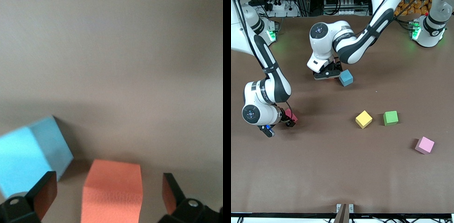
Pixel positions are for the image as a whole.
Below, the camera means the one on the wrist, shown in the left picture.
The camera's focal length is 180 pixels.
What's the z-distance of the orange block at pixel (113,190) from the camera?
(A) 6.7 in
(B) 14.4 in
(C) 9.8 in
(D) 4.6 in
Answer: (A)
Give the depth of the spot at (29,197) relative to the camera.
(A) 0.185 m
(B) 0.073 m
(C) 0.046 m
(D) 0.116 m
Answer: (D)
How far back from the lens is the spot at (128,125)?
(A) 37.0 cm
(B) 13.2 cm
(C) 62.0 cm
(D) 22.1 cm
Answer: (D)
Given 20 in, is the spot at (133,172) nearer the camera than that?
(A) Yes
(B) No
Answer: (A)
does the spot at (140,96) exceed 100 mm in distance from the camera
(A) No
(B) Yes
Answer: (B)
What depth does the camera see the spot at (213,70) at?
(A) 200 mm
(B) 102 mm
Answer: (A)
